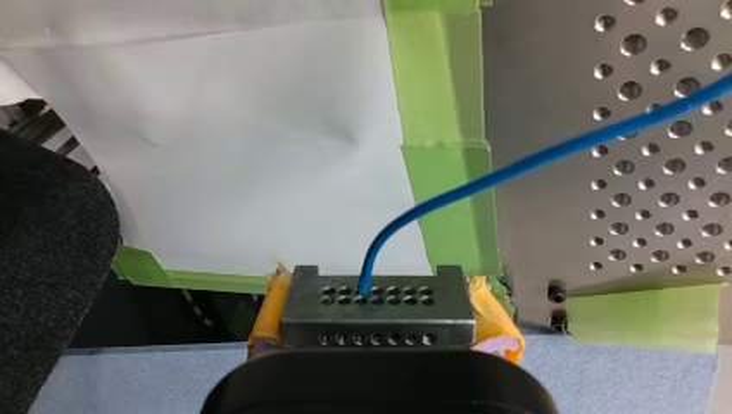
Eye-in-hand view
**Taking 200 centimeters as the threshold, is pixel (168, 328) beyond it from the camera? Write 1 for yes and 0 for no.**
0

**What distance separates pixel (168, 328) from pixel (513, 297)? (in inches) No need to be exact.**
24 inches

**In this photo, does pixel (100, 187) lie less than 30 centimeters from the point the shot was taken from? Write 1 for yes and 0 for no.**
0

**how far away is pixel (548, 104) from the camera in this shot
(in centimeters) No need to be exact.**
23 centimeters

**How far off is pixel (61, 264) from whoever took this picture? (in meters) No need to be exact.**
0.35 meters

